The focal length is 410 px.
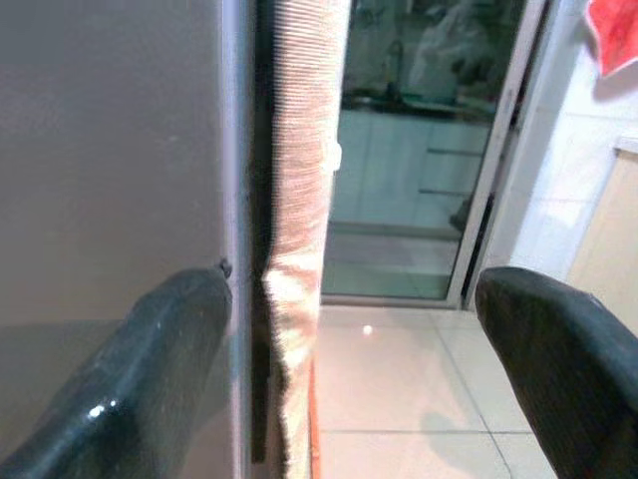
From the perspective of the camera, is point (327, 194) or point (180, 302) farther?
point (327, 194)

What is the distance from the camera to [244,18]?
14.8 cm

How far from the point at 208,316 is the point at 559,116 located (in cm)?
132.3

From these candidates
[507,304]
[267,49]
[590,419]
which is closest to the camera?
[590,419]

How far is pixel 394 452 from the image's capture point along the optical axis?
3.183ft

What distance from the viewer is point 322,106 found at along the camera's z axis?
6.65 inches

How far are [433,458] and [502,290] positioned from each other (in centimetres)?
104.5

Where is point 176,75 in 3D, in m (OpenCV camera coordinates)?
(-0.053, -0.061, 0.153)

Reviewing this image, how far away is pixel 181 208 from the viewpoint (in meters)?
0.178

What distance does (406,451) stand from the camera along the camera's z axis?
3.202 ft

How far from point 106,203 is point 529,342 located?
0.166 metres

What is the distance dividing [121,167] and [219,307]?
0.104m

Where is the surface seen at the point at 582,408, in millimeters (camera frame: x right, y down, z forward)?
(42, 27, 65)

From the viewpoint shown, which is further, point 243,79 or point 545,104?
point 545,104

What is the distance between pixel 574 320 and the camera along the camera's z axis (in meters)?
0.069

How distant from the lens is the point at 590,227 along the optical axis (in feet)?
4.163

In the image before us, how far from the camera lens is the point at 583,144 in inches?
46.46
